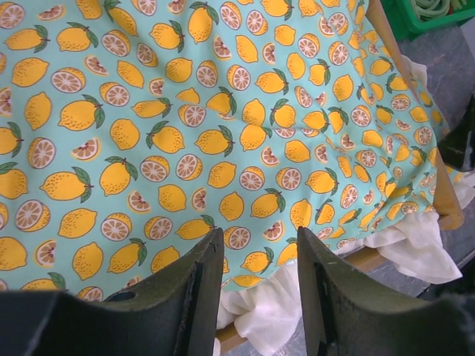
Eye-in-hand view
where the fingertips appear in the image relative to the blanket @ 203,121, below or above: below
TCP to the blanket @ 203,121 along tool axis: 0.116 m
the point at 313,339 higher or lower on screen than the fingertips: lower
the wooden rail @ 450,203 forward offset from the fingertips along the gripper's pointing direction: 0.163 m
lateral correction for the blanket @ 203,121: left
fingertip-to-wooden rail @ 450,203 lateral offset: 0.234 m to the right
